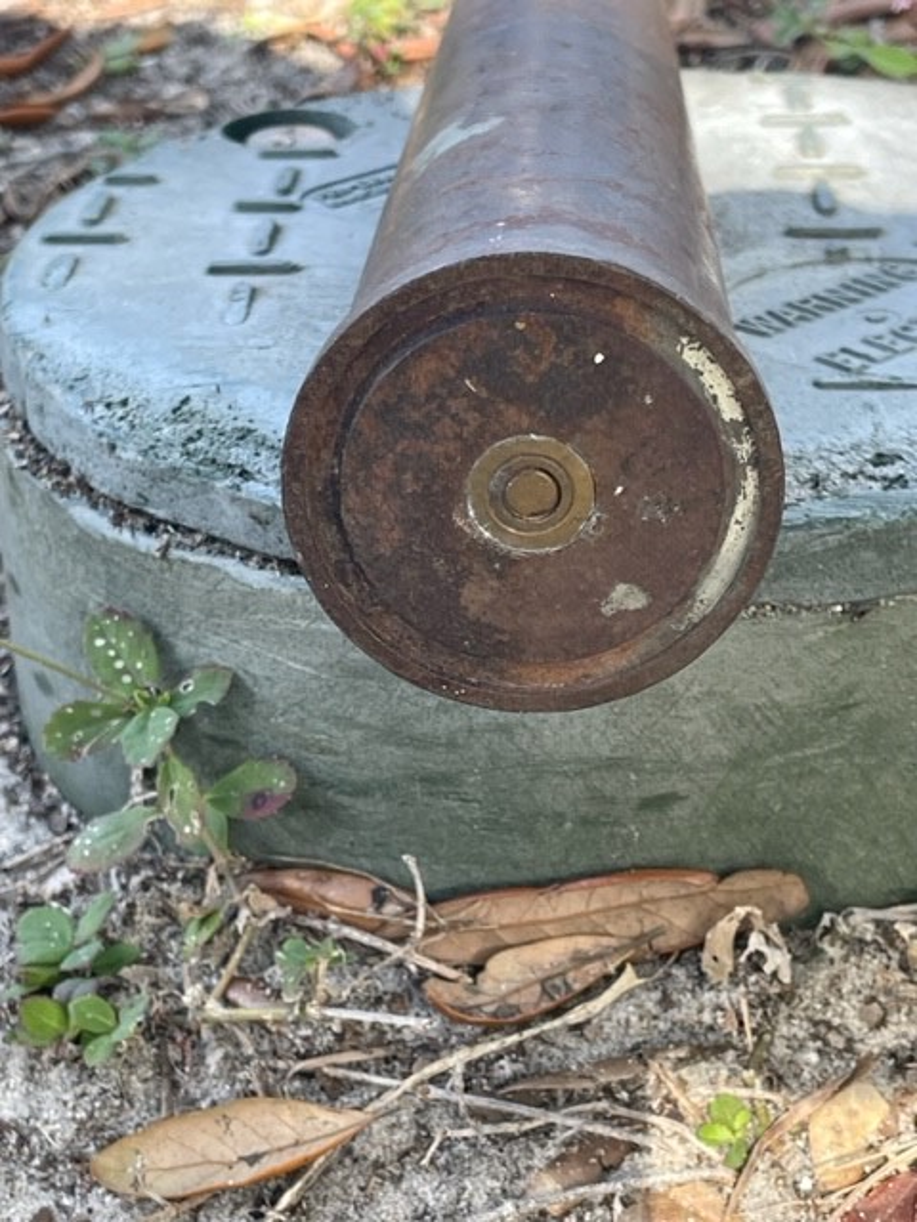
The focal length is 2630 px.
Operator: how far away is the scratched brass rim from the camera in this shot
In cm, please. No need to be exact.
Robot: 42 centimetres
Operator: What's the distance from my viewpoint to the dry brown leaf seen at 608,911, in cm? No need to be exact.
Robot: 54 centimetres
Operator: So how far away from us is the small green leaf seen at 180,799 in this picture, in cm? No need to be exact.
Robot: 52 centimetres
